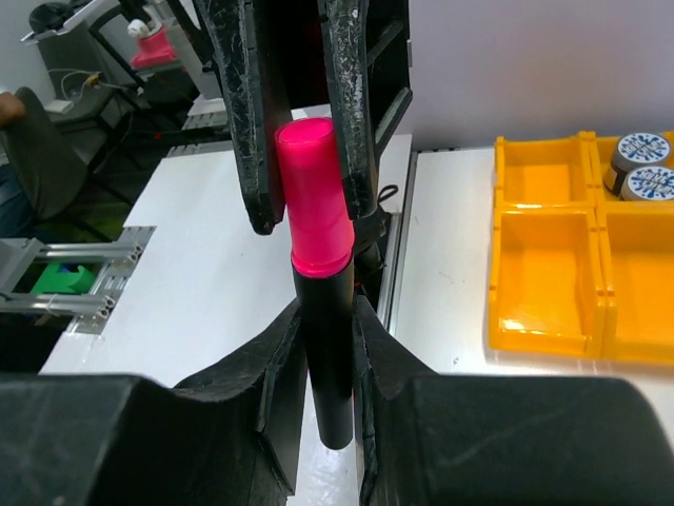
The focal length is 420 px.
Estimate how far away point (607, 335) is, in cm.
44.4
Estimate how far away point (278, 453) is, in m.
0.07
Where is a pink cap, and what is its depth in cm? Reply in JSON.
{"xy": [321, 227], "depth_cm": 10.1}
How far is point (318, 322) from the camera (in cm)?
11.9
